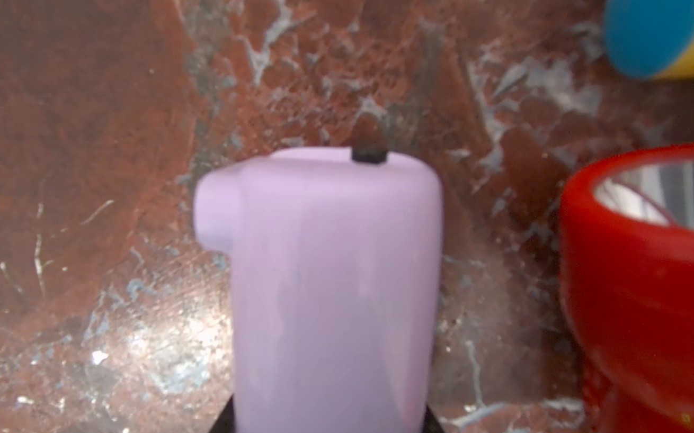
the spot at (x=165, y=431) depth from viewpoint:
10.7 centimeters.
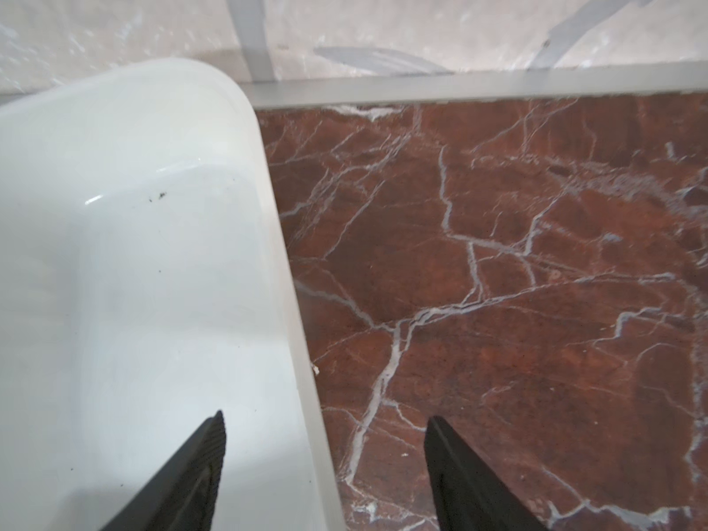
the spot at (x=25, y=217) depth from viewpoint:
15.5 centimeters.
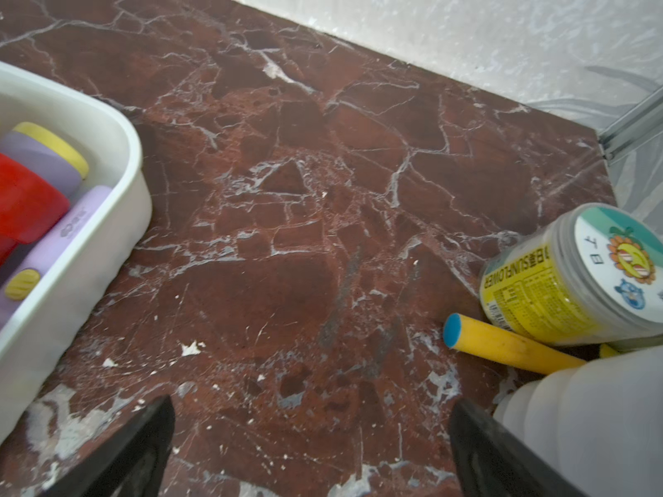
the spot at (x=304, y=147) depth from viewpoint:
28.6 centimeters.
